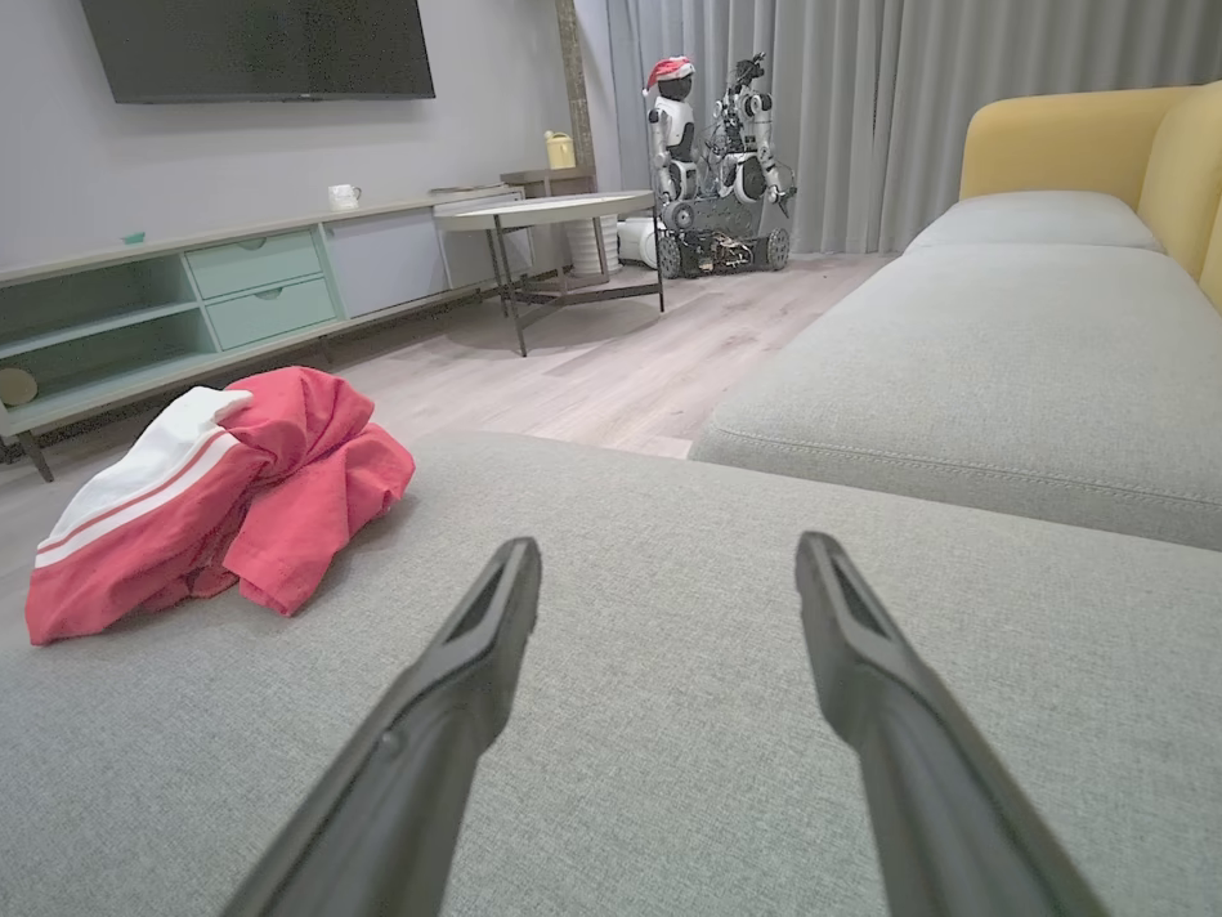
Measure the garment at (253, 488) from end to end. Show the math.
Real span ≈ 20.9 cm
Endpoints: (104, 629), (357, 392)
Span in pixels = √((357 − 104)² + (629 − 392)²) = 347 px
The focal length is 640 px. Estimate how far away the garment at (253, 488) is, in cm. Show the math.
Distance from the camera = focal length × real span ÷ span in pixels = 640 × 20.9 ÷ 347 = 38.5 cm
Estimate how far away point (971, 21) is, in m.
2.858
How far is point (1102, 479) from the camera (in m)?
0.499
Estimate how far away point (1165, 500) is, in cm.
47.9
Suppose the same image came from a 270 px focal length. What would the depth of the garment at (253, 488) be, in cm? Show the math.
Distance from the camera = focal length × real span ÷ span in pixels = 270 × 20.9 ÷ 347 = 16.3 cm
